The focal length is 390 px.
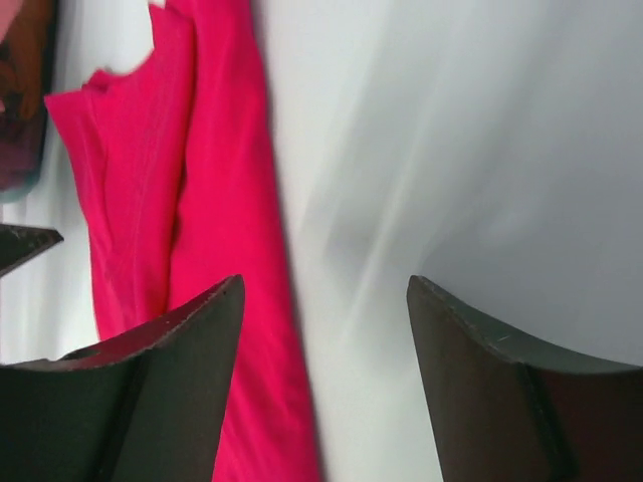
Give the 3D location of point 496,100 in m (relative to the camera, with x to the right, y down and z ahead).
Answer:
(0.061, -0.046, 0.138)

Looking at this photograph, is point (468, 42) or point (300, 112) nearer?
point (468, 42)

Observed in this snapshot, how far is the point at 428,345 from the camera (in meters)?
0.120

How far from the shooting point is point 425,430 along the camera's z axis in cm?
15.9

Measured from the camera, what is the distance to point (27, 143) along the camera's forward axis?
0.388 meters

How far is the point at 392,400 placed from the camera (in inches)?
6.65

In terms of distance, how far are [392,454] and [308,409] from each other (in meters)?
0.045

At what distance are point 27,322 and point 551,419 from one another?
0.591m

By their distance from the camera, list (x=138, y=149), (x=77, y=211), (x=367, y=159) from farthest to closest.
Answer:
1. (x=77, y=211)
2. (x=138, y=149)
3. (x=367, y=159)

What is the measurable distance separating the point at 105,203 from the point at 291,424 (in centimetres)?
22.9

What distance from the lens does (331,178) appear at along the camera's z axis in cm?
18.7

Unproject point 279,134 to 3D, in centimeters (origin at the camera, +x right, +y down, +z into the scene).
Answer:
(-2.2, -5.1, 20.4)

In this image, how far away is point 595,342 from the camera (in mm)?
122

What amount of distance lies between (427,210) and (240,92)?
0.113 meters

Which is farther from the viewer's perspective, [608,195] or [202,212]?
[202,212]

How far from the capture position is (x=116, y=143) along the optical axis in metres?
0.297

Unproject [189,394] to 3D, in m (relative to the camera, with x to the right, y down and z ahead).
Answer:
(-0.029, 0.035, 0.085)

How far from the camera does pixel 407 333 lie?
0.163 meters

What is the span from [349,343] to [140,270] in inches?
6.09

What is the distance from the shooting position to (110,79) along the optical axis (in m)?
0.300

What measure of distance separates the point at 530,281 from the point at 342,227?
0.083 m

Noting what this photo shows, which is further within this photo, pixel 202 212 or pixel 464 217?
pixel 202 212

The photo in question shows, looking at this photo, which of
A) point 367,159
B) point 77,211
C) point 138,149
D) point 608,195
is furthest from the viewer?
point 77,211
